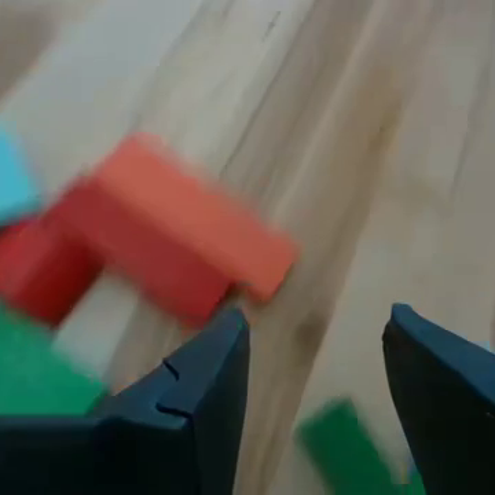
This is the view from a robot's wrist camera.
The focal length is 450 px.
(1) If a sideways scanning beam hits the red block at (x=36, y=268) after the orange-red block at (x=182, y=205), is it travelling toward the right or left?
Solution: left
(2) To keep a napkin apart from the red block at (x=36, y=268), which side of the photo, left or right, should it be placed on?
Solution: right
